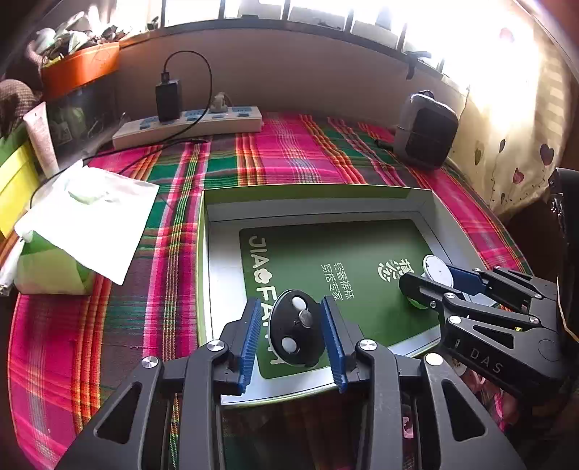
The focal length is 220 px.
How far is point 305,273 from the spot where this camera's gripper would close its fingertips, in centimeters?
4.0

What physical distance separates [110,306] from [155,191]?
0.127m

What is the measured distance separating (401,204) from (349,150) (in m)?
0.156

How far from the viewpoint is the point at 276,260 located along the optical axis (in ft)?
0.555

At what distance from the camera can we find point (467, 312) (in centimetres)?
9.2

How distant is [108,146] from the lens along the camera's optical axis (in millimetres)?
271

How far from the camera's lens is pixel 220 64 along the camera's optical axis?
13.71 inches

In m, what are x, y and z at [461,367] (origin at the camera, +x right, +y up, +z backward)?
(0.127, -0.090, -0.108)

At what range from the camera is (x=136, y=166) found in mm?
234

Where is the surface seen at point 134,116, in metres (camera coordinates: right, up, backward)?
(-0.382, 0.318, -0.382)

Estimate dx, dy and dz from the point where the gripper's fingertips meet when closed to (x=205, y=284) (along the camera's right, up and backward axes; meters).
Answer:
(-0.053, 0.010, -0.002)

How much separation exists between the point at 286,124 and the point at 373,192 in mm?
254

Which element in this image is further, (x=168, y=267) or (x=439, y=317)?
(x=168, y=267)

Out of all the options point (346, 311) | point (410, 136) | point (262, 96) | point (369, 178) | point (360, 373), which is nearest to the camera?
point (360, 373)

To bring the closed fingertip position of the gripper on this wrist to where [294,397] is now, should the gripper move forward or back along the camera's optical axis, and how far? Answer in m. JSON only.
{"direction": "back", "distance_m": 0.049}

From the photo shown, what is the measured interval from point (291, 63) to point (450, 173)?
0.428 metres

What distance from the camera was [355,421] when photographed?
0.101m

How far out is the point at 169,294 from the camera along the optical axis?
140mm

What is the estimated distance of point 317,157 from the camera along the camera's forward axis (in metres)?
0.293

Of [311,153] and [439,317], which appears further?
[311,153]

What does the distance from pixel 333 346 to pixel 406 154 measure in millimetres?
373

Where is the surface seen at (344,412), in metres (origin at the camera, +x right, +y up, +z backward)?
(0.034, -0.102, -0.105)

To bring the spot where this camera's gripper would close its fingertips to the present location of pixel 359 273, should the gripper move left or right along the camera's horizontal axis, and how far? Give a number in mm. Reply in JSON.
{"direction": "right", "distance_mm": 57}

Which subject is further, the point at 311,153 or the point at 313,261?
the point at 311,153

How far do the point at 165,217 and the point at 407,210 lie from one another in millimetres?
258

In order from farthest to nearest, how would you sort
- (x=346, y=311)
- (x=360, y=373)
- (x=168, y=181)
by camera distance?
(x=168, y=181)
(x=346, y=311)
(x=360, y=373)

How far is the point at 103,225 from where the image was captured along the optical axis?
0.139 m
